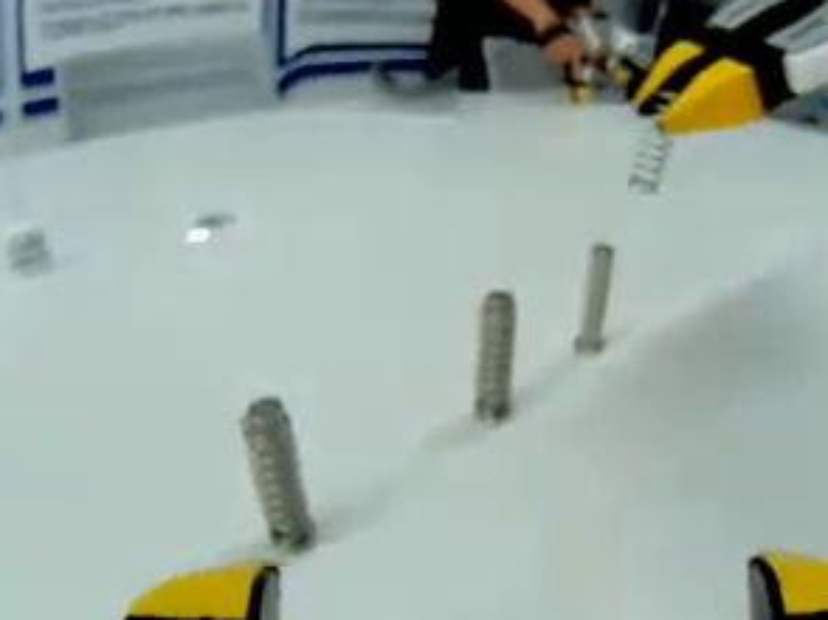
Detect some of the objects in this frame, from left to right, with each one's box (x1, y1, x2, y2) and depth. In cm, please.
- small white object: [6, 223, 54, 276]; 32.6 cm
- grey mesh chair: [59, 34, 276, 141]; 85.3 cm

